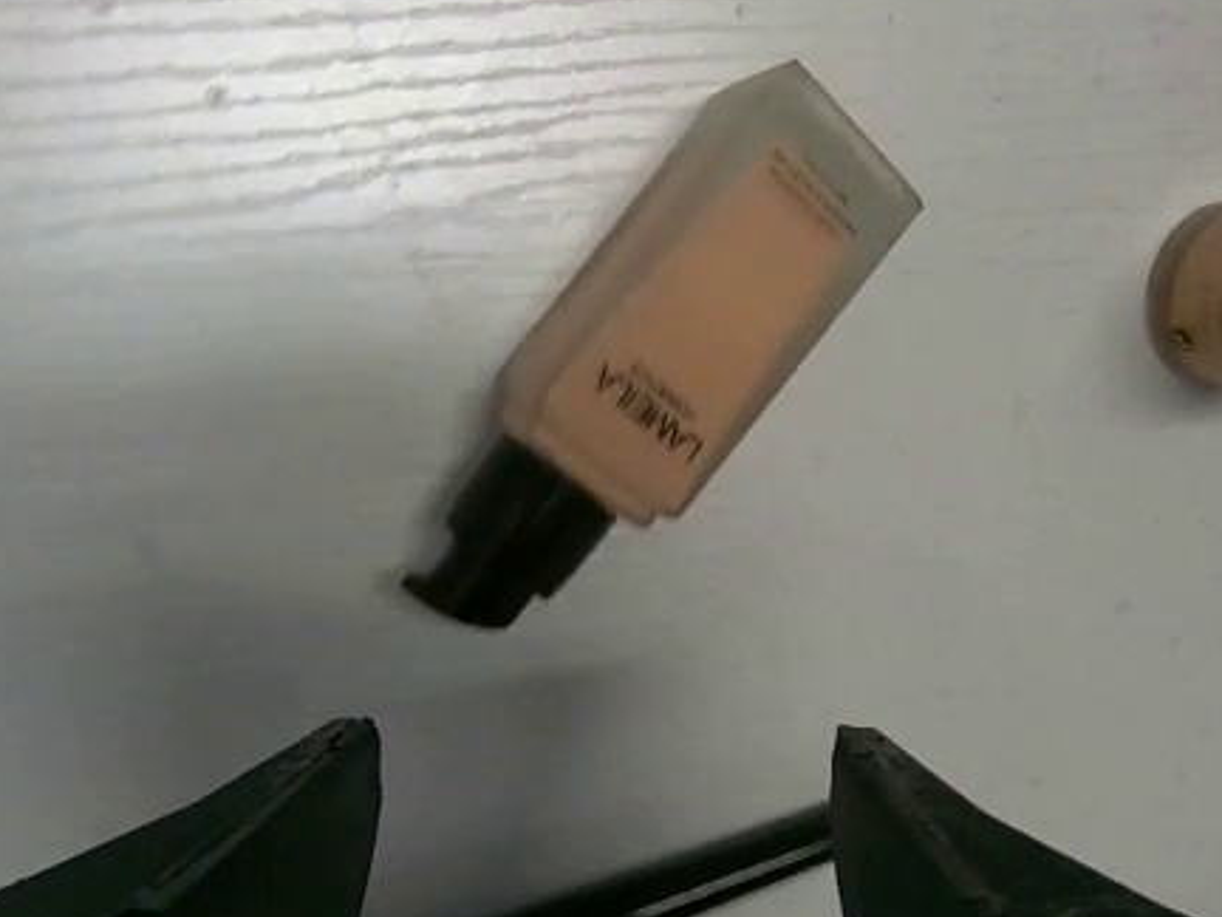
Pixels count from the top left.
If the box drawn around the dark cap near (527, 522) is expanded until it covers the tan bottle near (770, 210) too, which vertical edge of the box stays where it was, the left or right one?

left

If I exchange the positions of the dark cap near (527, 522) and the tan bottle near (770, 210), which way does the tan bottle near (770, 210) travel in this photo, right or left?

left

